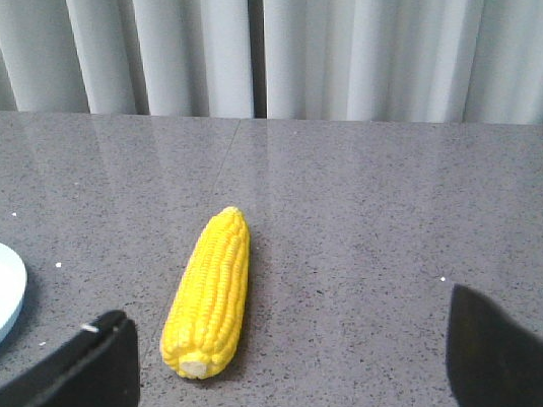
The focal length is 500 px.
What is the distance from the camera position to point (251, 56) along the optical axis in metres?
0.703

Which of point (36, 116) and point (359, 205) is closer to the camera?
point (359, 205)

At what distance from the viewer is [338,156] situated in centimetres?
62.2

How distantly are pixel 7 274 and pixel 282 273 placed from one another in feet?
0.746

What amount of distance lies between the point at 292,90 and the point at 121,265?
1.260 ft

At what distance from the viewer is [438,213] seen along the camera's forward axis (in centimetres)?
50.8

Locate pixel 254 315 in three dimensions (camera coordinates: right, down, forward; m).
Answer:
(-0.014, 0.088, 0.395)

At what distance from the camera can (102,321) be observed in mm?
106

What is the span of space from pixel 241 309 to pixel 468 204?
289 millimetres

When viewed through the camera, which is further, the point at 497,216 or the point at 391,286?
the point at 497,216

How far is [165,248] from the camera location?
471mm

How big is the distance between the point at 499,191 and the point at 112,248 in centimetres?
40.9

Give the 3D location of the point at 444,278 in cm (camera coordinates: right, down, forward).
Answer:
(14.8, 6.4, 42.5)

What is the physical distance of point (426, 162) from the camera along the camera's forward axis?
60.2 cm

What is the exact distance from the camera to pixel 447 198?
534 millimetres

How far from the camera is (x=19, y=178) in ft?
1.934

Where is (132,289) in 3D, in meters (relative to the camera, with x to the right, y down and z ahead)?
(-0.116, 0.072, 0.423)

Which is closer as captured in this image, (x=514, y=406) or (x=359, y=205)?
(x=514, y=406)

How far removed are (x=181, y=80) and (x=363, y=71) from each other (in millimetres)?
262

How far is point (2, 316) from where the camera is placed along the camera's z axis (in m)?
0.390

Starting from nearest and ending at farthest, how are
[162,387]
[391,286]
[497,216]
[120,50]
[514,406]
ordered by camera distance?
[514,406] → [162,387] → [391,286] → [497,216] → [120,50]

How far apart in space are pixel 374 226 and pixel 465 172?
0.165 m

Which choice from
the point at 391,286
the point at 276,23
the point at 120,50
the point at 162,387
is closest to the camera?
the point at 162,387
